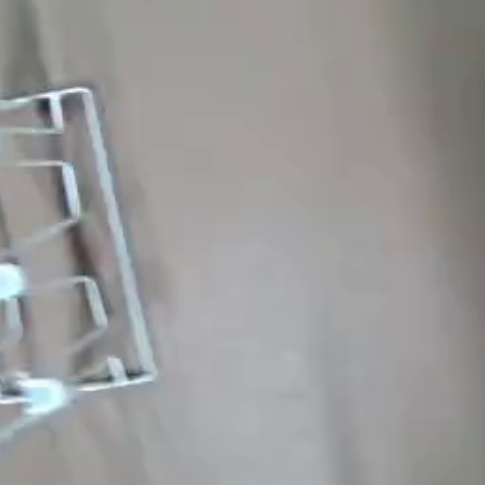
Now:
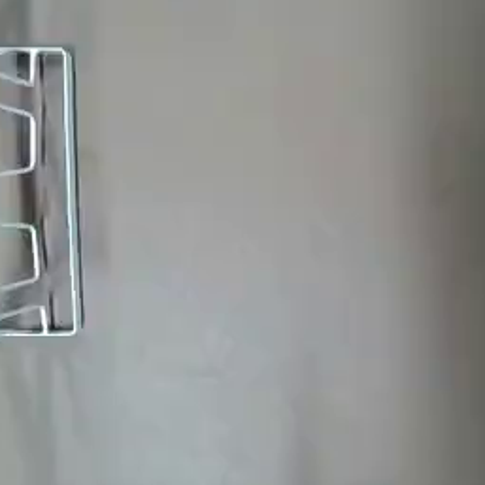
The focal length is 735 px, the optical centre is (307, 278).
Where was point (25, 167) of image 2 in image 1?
[70, 218]
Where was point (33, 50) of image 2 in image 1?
[53, 94]
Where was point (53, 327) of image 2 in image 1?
[130, 374]
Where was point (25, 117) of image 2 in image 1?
[59, 167]
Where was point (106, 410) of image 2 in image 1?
[198, 452]
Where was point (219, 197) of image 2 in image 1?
[275, 213]
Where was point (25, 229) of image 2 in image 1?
[82, 282]
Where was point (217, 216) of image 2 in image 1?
[276, 233]
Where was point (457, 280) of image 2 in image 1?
out of view
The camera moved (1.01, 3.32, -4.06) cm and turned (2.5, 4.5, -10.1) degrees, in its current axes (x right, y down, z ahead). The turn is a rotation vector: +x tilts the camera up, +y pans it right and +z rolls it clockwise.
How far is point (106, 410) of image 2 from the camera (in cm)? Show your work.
Match in image 1: (198, 452)
Lens distortion: small
Without the rotation = (198, 452) rotated by (-2.5, -4.5, 10.1) degrees = (104, 462)
Shift in y = 462 - 410 = 52 px
Pixels from centre = 462 - 278 = 184 px
Depth = (focal length × move down - pixels from centre × move ahead) / shift = (735 × 3.32 - 184 × (-4.06)) / 52 = (2440.2 - (-747.04)) / 52 = 3187.24 / 52 = 61.3 cm
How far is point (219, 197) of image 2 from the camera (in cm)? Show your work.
Match in image 1: (275, 213)
Lens distortion: small
Without the rotation = (275, 213) rotated by (-2.5, -4.5, 10.1) degrees = (226, 235)
Shift in y = 235 - 197 = 38 px
Pixels from centre = 235 - 278 = -43 px
Depth = (focal length × move down - pixels from centre × move ahead) / shift = (735 × 3.32 - (-43) × (-4.06)) / 38 = (2440.2 - 174.58) / 38 = 2265.62 / 38 = 59.6 cm
